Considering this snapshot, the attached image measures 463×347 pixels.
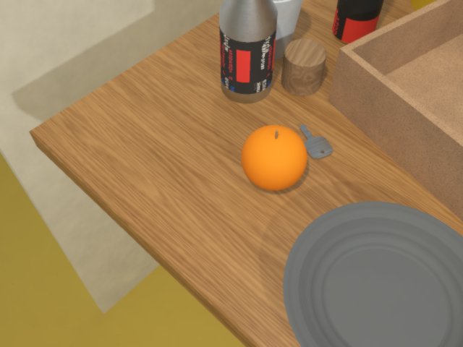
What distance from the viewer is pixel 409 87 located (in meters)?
0.550

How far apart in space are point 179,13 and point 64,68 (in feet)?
0.759

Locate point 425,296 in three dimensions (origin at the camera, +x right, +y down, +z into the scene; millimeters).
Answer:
(163, 104, 401)

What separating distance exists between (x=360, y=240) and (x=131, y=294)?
99.1 centimetres

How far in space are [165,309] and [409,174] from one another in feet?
3.093

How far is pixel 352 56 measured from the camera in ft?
1.557

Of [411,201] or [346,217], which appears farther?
[411,201]

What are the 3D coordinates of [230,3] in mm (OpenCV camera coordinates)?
(-1, -163, 457)

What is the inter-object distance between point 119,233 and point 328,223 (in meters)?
0.754

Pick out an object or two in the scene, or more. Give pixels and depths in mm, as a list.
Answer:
- key (316, 144): 499 mm

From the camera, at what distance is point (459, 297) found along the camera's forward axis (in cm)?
39.5

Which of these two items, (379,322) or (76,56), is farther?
(76,56)

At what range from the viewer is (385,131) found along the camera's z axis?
18.92 inches

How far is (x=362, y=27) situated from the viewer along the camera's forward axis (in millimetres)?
573

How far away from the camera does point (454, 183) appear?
0.434 metres

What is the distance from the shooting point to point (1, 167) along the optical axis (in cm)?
155.6

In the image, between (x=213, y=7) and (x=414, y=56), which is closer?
(x=414, y=56)

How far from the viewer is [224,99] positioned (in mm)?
544
